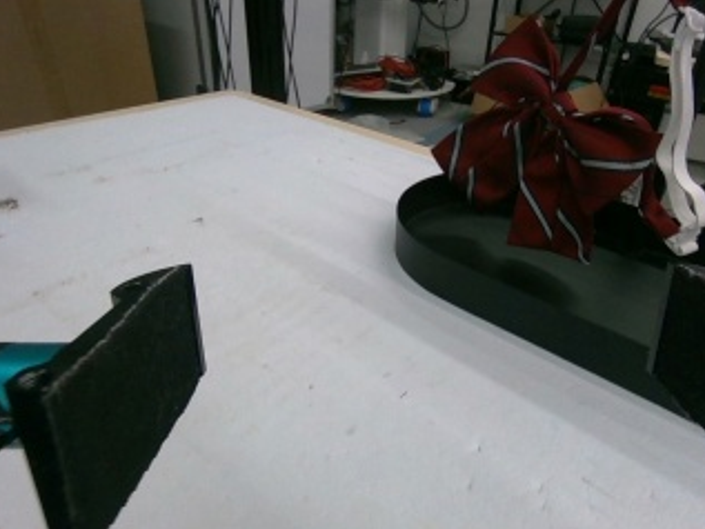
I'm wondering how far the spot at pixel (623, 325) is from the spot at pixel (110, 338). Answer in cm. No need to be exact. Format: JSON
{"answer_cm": 29}
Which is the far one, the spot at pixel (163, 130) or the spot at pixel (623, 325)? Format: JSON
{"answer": "spot at pixel (163, 130)"}
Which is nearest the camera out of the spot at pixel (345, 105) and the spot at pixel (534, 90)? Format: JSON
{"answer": "spot at pixel (534, 90)"}
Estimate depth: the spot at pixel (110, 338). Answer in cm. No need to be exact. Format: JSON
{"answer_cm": 7}
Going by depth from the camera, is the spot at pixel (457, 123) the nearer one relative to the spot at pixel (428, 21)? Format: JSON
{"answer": true}
